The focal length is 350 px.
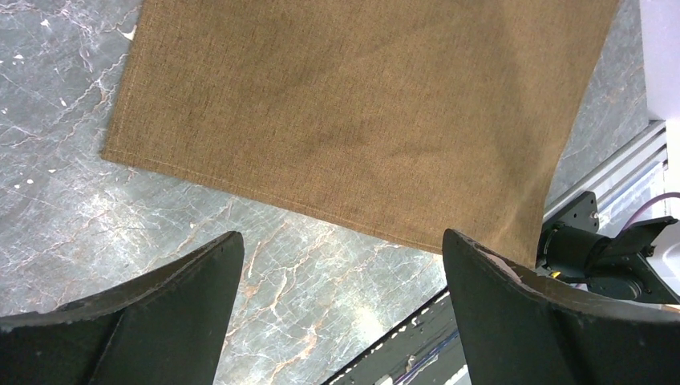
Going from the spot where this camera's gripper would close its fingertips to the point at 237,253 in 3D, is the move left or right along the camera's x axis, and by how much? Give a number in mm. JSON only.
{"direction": "left", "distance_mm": 42}

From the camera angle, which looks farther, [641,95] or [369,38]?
[641,95]

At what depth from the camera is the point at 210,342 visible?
0.365ft

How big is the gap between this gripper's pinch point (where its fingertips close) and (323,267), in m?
0.191

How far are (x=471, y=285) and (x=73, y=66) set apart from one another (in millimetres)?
270

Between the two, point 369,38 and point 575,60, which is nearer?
point 369,38

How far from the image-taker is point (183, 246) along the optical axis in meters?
0.273

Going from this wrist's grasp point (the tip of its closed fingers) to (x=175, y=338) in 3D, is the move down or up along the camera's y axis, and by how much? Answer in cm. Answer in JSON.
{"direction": "down", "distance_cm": 1.9}

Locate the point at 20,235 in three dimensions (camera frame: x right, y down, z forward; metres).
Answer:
(-0.215, 0.028, 0.227)

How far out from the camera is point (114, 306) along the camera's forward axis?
7.2 centimetres

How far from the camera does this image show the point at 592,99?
0.467 meters

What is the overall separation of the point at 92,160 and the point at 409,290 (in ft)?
1.033

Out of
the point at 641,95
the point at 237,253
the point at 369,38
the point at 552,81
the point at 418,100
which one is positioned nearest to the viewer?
the point at 237,253

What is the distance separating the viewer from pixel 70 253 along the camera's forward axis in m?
0.241

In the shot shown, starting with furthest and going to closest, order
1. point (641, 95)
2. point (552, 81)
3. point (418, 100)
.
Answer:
point (641, 95) > point (552, 81) > point (418, 100)

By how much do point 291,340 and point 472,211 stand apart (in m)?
0.245

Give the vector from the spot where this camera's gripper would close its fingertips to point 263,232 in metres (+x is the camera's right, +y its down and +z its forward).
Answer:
(-0.069, 0.015, 0.151)

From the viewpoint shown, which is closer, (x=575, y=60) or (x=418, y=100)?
(x=418, y=100)

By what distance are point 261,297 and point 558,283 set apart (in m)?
0.266

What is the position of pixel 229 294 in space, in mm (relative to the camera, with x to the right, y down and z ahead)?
(-43, 38, 130)

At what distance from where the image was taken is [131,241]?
0.257 metres

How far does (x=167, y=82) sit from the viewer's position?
24.8 centimetres

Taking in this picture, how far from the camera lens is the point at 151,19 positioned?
23.8cm

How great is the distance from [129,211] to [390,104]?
23.6 cm

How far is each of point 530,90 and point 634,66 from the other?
0.225 meters

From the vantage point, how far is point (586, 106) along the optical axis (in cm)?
46.3

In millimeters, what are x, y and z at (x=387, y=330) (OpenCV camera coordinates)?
(47, 151, 382)
